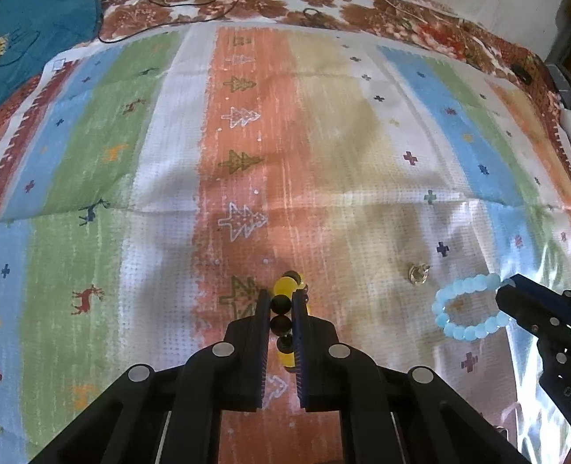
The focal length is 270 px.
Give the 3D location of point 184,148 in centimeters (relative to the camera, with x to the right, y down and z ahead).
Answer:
(-10.2, -8.5, 25.4)

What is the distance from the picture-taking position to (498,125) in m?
0.383

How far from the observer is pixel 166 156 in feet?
0.810

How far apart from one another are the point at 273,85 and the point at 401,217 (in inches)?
9.01

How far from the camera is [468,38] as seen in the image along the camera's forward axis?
52.1cm

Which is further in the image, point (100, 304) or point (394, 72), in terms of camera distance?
point (394, 72)

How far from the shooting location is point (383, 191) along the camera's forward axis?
25.4 cm

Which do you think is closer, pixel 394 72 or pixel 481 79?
pixel 394 72

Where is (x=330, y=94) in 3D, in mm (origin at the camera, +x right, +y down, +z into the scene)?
(60, -182, 322)

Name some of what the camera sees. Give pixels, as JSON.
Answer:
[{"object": "small gold ring", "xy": [417, 274]}, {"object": "teal garment", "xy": [38, 31]}]

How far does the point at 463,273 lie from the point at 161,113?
0.372 meters

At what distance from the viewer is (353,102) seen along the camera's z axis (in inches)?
12.59

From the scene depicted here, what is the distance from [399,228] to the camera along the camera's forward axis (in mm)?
241

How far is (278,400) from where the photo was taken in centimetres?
16.6

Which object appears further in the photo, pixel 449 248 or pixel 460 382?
pixel 449 248

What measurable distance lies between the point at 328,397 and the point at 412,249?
0.203 meters

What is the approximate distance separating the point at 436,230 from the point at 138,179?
29.9cm

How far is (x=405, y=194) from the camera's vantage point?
0.841 feet
